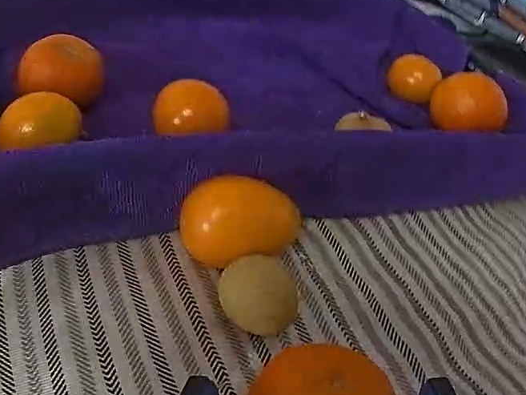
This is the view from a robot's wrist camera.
Prompt: What's the depth to the purple towel-lined tray seen at [206, 179]?
Response: 16.2 centimeters

